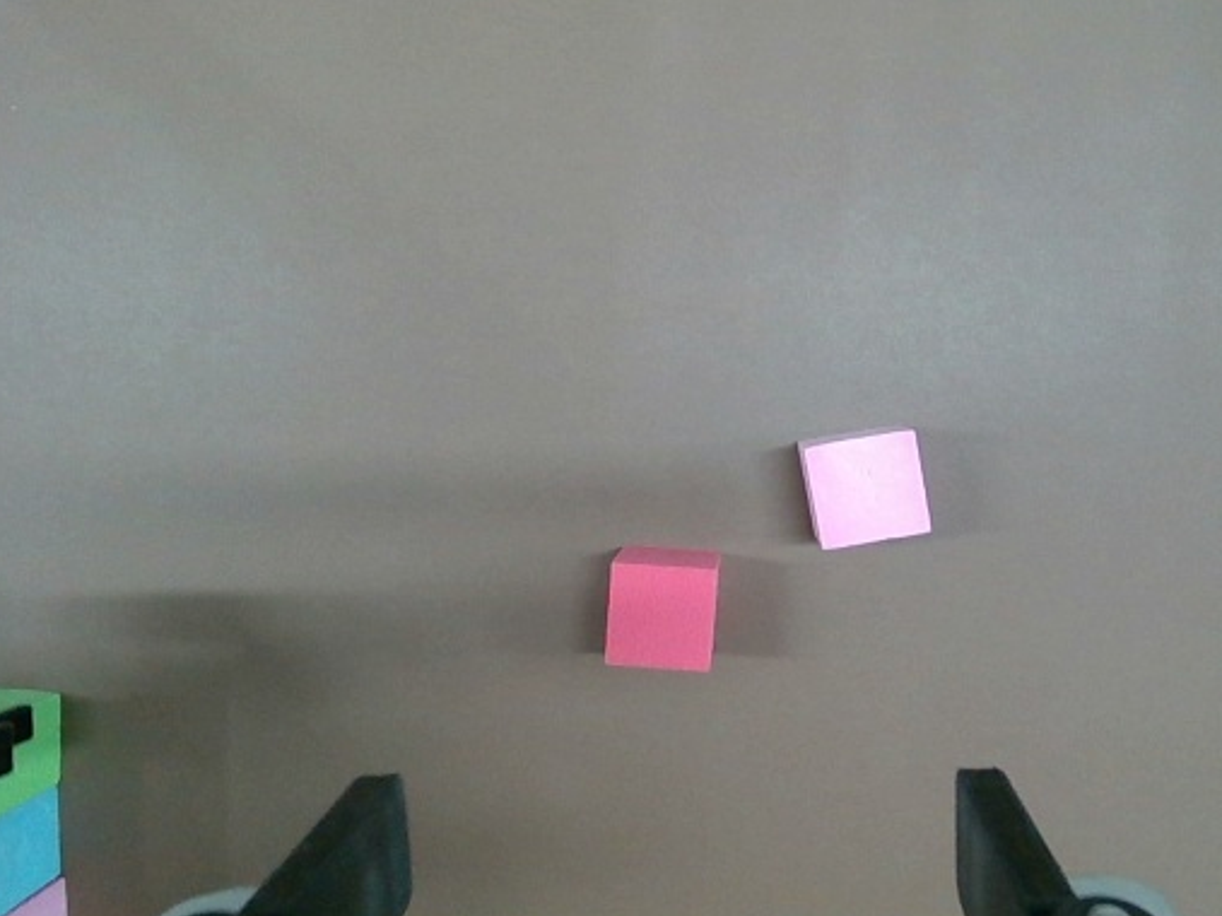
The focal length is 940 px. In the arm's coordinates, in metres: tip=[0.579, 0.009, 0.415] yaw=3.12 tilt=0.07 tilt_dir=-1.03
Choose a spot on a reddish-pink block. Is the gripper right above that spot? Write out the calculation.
Reddish-pink block: pixel (661, 611)
Spot straight below the gripper: (746, 501)
Error right in the picture ~ -0.047 m
Error up in the picture ~ -0.055 m
Picture right, in the arm's axes = (cos(yaw), sin(yaw)) = (cos(3.12), sin(3.12)) = (-1.000, 0.022)
Picture up, in the arm's axes = (-sin(yaw), cos(yaw)) = (-0.022, -1.000)
Move = error right * picture right + error up * picture up = -0.047 * (-1.000, 0.022) + (-0.055) * (-0.022, -1.000) = (0.048, 0.054) m
New position = tip + move = (0.579, 0.009) + (0.048, 0.054) = (0.627, 0.063) m
Length of the move = sqrt(0.048**2 + 0.054**2) = 0.072 m
Lined up (within 0.02 m)? 0.072 >= 0.02, so no
